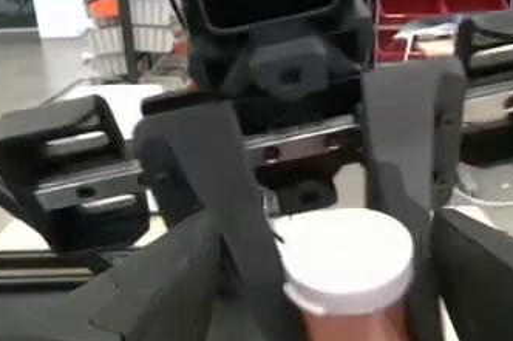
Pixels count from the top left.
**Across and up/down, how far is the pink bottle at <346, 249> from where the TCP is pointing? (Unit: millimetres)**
right: 5 millimetres, down: 3 millimetres

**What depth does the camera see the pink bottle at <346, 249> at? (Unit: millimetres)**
107 millimetres

